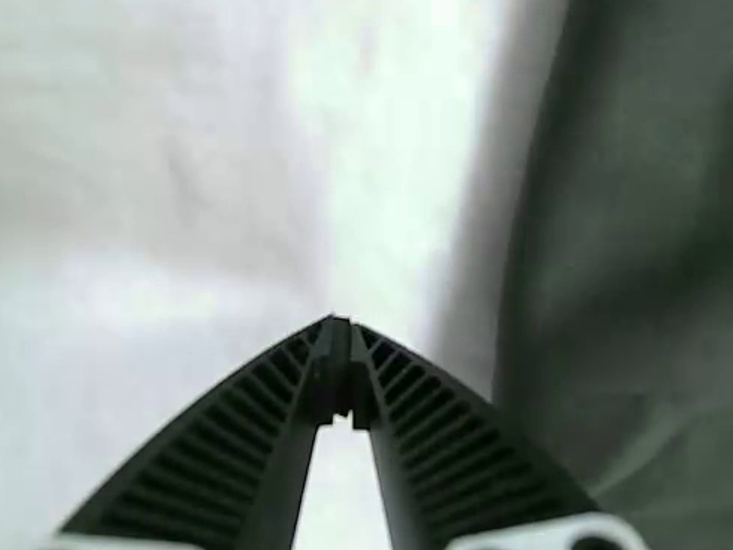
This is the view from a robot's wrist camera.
Seen from the camera, the spot at pixel 372,153 lies at a depth of 12.8 centimeters.
The picture puts the spot at pixel 706,33 at a depth of 11.6 centimeters.
The actual distance between the spot at pixel 415,227 and the spot at pixel 535,93 is close to 3.5 centimeters.
Along the camera's viewing axis, the spot at pixel 415,227 is 13.5 centimeters out.
From the lens, the spot at pixel 527,151 is about 12.9 centimeters away.
Along the camera's viewing axis, the spot at pixel 535,93 is 12.4 centimeters out.
